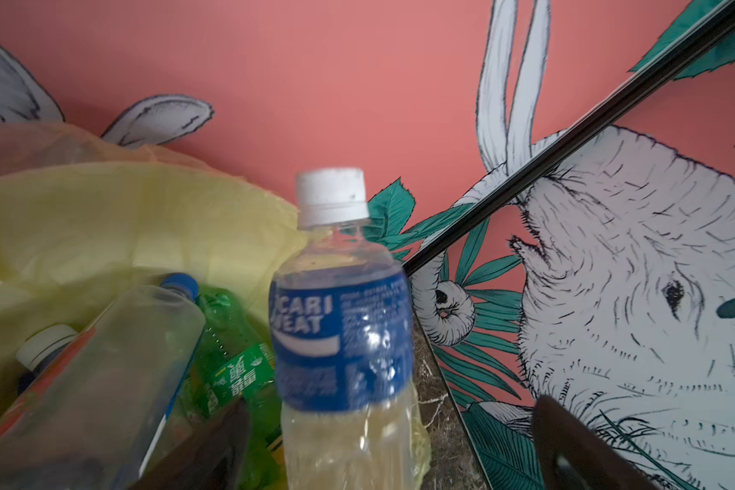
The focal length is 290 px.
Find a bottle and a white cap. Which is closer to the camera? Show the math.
Bottle: pixel (71, 441), depth ≈ 14.1 cm
White cap: pixel (48, 340), depth ≈ 21.3 cm
Comparison: 14.1 < 21.3
Answer: bottle
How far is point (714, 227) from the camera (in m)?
0.459
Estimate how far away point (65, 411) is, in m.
0.145
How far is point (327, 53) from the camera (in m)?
0.279
